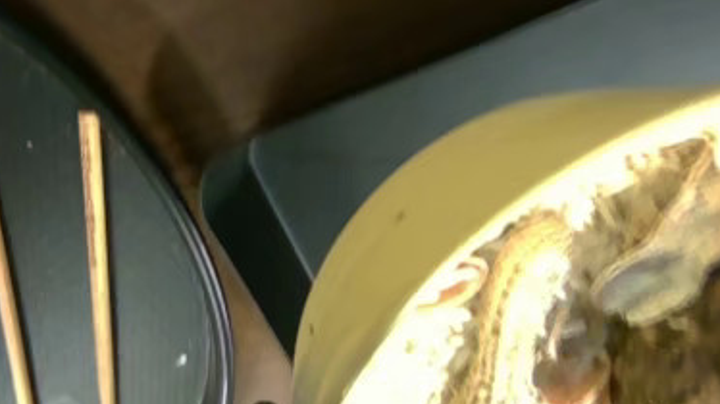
Of the bowl at (547,285) and the chopsticks at (2,289), the camera is closer to the bowl.
The surface at (447,345) appears at a camera distance of 12.0 cm.
The real-world distance between the surface at (584,43) and the bowl at (547,285) is approximately 13.6 cm.
Seen from the camera, the surface at (77,127) lies at a depth of 24.6 cm.
Of the surface at (584,43) and the surface at (489,297), the shallower in depth is the surface at (489,297).
Along the camera's viewing axis, the surface at (141,60) is 23.7 cm out.
In camera coordinates, the surface at (462,64) has a depth of 23.0 cm.
